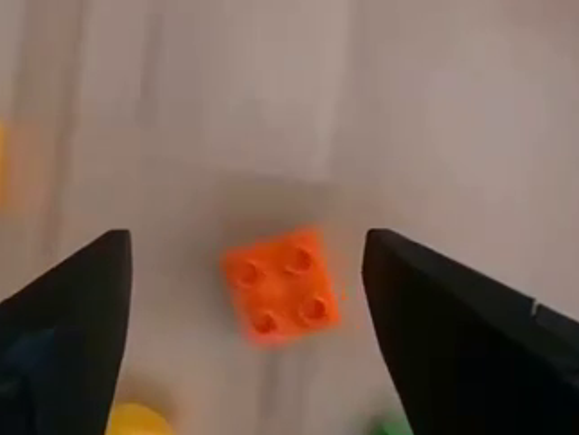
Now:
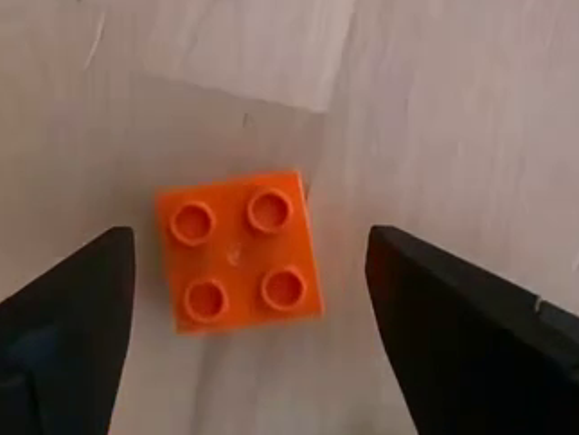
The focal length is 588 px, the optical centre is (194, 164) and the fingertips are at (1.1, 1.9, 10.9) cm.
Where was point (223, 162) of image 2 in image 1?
[260, 226]
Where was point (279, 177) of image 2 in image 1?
[301, 237]
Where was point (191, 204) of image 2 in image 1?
[244, 261]
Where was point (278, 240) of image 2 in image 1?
[306, 279]
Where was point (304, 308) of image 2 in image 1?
[329, 322]
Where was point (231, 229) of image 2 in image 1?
[272, 274]
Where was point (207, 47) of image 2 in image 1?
[238, 143]
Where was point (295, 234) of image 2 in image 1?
[317, 274]
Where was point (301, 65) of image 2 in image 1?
[306, 149]
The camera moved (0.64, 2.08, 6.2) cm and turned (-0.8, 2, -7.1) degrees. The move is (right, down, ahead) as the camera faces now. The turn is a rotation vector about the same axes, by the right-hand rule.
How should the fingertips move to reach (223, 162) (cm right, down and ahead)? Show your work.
Match in image 1: (260, 226)
Lens distortion: small
With the camera's turn undone = (260, 226) rotated by (0.8, -2, 7.1) degrees = (232, 224)
Disparity in y = 224 - 162 = 62 px
Pixels from centre = 224 - 164 = 60 px
Depth = (focal length * move down - pixels from centre * move ahead) / disparity = (588 * 2.08 - 60 * 6.2) / 62 = (1223.04 - 372) / 62 = 851.04 / 62 = 13.7 cm
Right of the camera = (x - centre x) * depth / focal length = (223 - 194) * 13.7 / 588 = 0.7 cm
Down from the camera = (y - centre y) * depth / focal length = (162 - 164) * 13.7 / 588 = 0.0 cm
From the fingertips = (right, down, depth) - fingertips = (0.7, 0.0, 13.7) - (1.1, 1.9, 10.9) = (-0.4, -1.9, 2.8) cm
Between the fingers? no
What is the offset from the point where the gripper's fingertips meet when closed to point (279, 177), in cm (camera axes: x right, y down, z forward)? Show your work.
Match in image 1: (301, 237)
Lens distortion: small
With the camera's turn undone = (301, 237) rotated by (0.8, -2, 7.1) degrees = (271, 240)
Disparity in y = 240 - 177 = 63 px
Pixels from centre = 240 - 164 = 76 px
Depth = (focal length * move down - pixels from centre * move ahead) / disparity = (588 * 2.08 - 76 * 6.2) / 63 = (1223.04 - 471.2) / 63 = 751.84 / 63 = 11.9 cm
Right of the camera = (x - centre x) * depth / focal length = (279 - 194) * 11.9 / 588 = 1.7 cm
Down from the camera = (y - centre y) * depth / focal length = (177 - 164) * 11.9 / 588 = 0.3 cm
From the fingertips = (right, down, depth) - fingertips = (1.7, 0.3, 11.9) - (1.1, 1.9, 10.9) = (0.6, -1.6, 1.0) cm
Between the fingers? maybe
